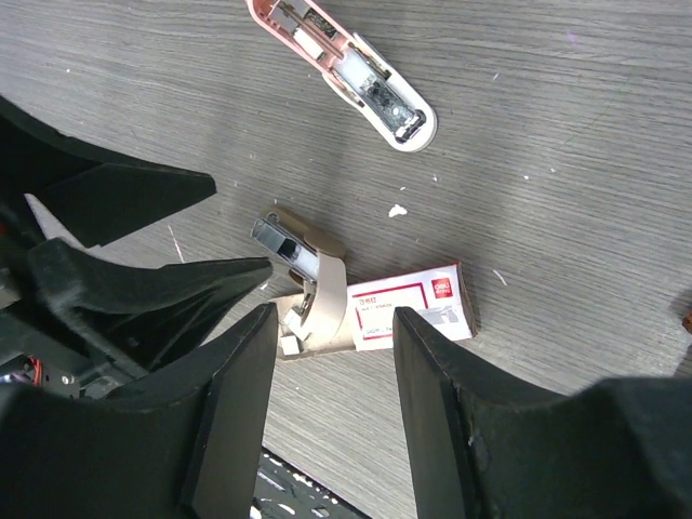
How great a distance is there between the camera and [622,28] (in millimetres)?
180

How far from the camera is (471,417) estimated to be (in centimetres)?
6.3

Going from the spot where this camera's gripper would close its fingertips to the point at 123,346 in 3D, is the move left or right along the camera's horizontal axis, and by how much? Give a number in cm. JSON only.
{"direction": "left", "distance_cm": 8.0}

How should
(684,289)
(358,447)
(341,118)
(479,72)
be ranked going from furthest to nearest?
(358,447)
(341,118)
(479,72)
(684,289)

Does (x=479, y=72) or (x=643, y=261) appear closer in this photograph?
(x=643, y=261)

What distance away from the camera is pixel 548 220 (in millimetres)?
202

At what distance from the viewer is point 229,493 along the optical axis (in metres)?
0.088

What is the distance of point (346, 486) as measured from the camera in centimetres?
27.7

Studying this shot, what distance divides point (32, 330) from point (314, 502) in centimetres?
22.3

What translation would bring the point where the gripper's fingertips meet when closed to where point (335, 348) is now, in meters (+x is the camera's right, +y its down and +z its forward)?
(-0.001, 0.035, 0.116)

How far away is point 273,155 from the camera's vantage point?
27.0 cm

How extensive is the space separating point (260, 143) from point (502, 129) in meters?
0.148

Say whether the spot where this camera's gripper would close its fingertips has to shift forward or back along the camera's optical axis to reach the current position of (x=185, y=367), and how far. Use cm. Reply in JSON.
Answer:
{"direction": "back", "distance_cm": 5.9}

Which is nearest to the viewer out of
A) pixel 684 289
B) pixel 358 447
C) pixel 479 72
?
pixel 684 289

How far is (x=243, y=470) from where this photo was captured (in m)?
0.100

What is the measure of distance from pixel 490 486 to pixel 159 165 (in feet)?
0.681

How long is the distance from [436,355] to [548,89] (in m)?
0.160

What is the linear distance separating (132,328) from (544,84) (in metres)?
0.211

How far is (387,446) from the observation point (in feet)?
0.849

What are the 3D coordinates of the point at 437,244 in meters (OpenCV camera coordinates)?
(0.052, -0.010, 0.229)

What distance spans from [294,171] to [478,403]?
22.1 cm

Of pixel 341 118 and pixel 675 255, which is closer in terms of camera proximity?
pixel 675 255

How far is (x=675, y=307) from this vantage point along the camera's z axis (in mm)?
183

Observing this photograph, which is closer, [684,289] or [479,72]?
[684,289]

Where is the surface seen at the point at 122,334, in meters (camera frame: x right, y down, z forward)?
(-0.084, 0.027, 0.163)

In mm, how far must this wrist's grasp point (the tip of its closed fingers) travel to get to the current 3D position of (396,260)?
99

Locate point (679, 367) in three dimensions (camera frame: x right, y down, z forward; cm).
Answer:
(15.0, 4.5, 18.5)
